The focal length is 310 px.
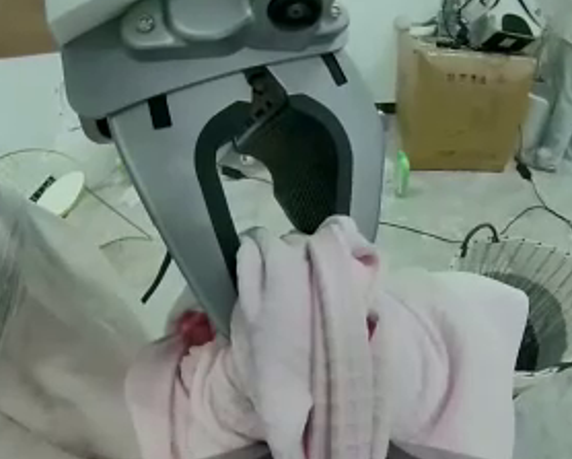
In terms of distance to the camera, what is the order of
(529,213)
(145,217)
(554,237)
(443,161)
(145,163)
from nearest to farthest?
(145,163), (554,237), (529,213), (443,161), (145,217)

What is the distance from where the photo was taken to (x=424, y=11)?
1.684 meters

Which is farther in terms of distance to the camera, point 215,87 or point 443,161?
point 443,161

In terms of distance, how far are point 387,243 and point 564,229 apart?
0.917 metres

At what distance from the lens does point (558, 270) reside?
0.644 m

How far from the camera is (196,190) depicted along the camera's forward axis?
101mm

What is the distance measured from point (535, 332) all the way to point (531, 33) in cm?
133.1

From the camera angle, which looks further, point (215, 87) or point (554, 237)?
point (554, 237)

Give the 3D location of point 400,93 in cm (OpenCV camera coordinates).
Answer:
(68.5, -87.6, 183.5)

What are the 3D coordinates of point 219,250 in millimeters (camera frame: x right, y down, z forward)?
(-22, 6, 103)

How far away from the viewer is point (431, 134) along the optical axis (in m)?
1.500

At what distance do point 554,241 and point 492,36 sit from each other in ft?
3.245

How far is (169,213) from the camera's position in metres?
0.098

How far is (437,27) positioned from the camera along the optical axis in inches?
55.20

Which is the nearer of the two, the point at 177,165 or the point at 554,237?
the point at 177,165

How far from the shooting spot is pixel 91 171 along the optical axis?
2.263m

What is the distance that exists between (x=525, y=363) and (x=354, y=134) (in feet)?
3.271

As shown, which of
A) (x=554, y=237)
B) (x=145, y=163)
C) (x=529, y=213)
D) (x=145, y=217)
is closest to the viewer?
(x=145, y=163)

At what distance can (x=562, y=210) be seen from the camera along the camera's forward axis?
49.03 inches

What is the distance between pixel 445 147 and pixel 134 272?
68.07 inches

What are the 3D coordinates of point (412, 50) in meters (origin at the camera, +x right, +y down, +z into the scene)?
(0.580, -0.900, 1.378)

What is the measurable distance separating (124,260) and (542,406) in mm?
1956

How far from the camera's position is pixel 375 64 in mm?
1986
